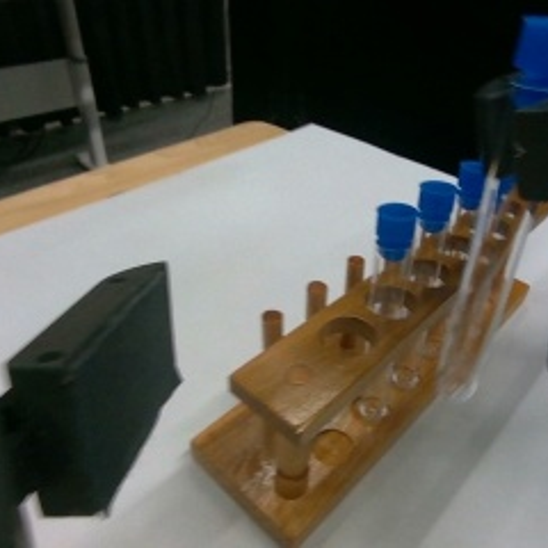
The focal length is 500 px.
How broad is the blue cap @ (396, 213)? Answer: around 14 millimeters
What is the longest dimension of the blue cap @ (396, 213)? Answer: around 22 millimeters
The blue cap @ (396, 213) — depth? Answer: around 196 millimeters
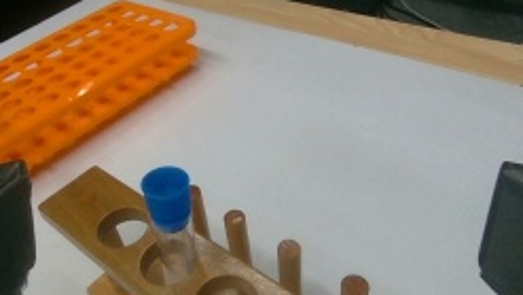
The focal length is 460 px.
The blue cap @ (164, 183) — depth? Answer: around 155 millimeters
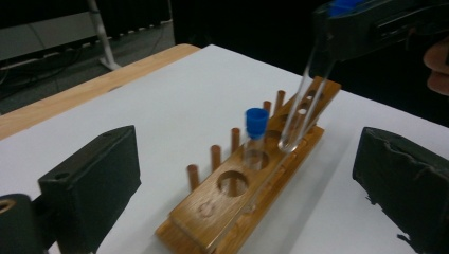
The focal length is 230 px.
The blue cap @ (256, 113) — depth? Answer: around 166 millimeters
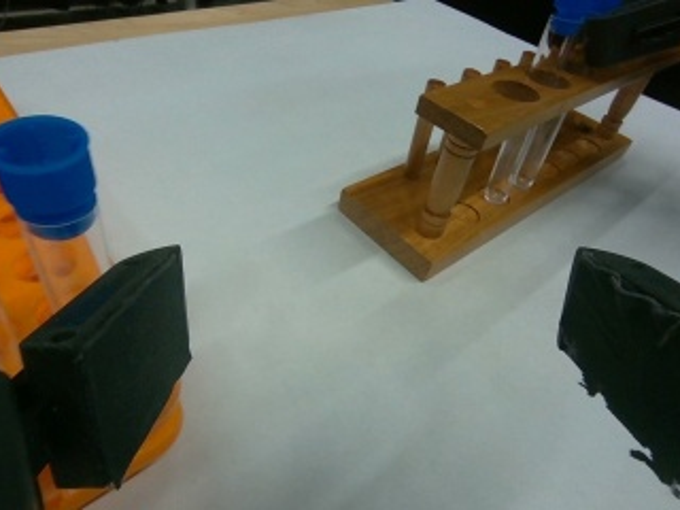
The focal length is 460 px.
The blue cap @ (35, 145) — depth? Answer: around 81 millimeters
